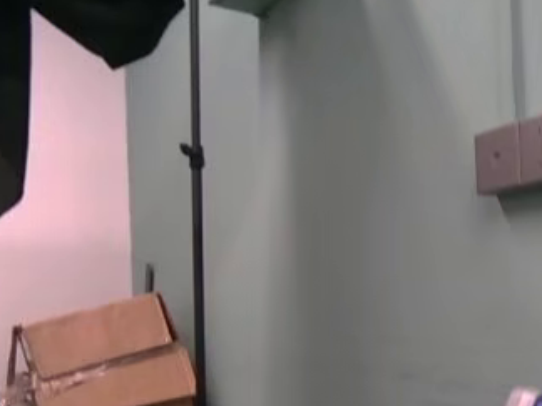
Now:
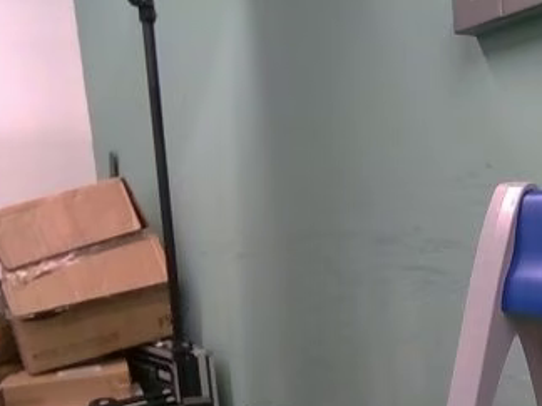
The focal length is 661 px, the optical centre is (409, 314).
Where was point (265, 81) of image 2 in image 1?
[299, 216]
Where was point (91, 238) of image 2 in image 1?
[123, 350]
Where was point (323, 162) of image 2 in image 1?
[350, 296]
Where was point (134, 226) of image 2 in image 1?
[165, 339]
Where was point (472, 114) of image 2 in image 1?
[492, 266]
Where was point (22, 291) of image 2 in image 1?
[54, 401]
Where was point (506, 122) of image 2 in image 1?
[524, 276]
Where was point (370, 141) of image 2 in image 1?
[396, 280]
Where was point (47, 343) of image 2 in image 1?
out of view
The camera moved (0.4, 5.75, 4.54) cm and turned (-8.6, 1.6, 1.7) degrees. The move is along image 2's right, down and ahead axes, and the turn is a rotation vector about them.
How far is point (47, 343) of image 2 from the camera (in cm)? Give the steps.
Same point in image 1: out of view, so can't triangulate
Estimated depth ≈ 166.1 cm
